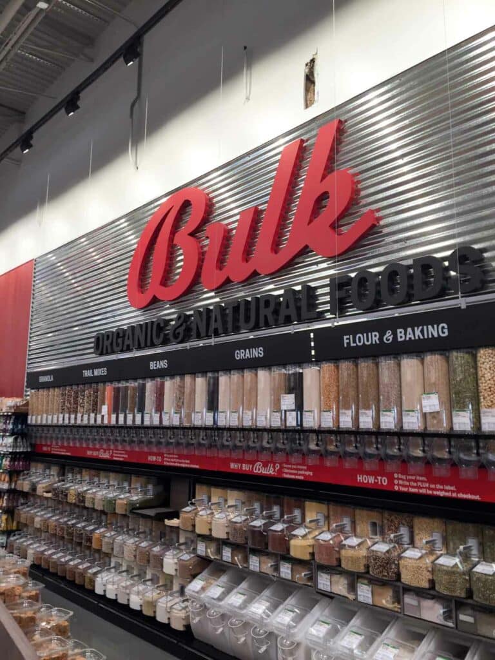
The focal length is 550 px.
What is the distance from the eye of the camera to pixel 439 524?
95.5 inches

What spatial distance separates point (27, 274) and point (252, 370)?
16.8ft

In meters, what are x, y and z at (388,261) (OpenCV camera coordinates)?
(0.80, -0.39, 3.09)

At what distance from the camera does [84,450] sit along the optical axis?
16.1 feet

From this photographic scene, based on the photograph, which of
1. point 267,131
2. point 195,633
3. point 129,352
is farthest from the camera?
point 129,352

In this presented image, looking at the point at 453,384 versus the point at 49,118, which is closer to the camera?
the point at 453,384

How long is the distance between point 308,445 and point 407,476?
530 mm

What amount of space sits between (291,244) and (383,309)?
0.87m

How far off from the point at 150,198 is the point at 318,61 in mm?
2103

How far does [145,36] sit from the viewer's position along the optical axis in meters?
5.72

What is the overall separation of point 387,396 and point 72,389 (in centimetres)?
323

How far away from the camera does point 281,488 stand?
316 cm

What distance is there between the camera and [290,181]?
372cm

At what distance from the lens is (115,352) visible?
203 inches

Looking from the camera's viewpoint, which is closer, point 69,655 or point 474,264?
point 69,655

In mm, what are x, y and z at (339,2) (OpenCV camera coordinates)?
(626, -2235, 3719)

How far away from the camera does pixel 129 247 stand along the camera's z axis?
17.6 ft

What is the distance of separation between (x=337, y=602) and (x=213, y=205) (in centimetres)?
303

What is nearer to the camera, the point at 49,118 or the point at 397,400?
the point at 397,400

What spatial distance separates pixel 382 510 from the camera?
2.65 metres

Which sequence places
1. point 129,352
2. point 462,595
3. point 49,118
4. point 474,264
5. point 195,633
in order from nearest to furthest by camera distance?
point 462,595, point 474,264, point 195,633, point 129,352, point 49,118

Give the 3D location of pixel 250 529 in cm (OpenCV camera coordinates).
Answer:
(2, 111, 302)

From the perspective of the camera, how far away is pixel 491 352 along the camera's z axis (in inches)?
85.6
